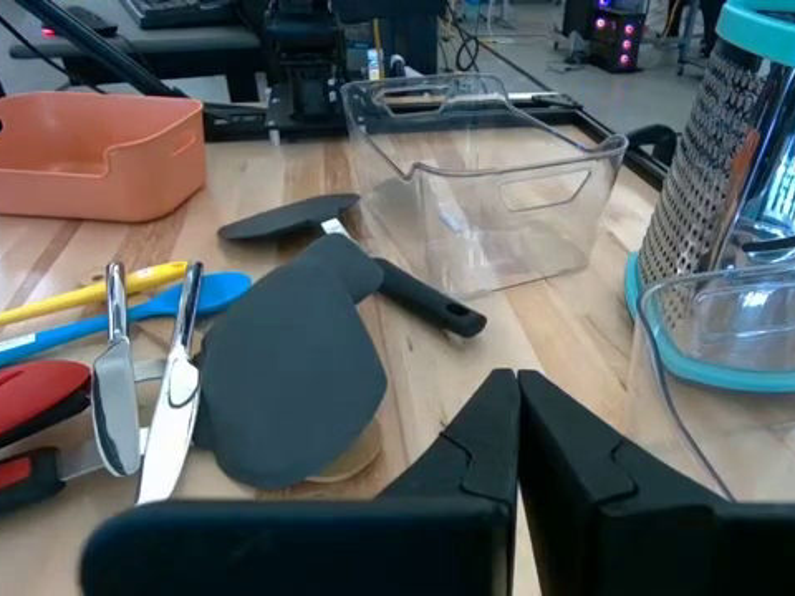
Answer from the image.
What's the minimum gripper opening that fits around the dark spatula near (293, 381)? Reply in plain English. About 10.4 centimetres.
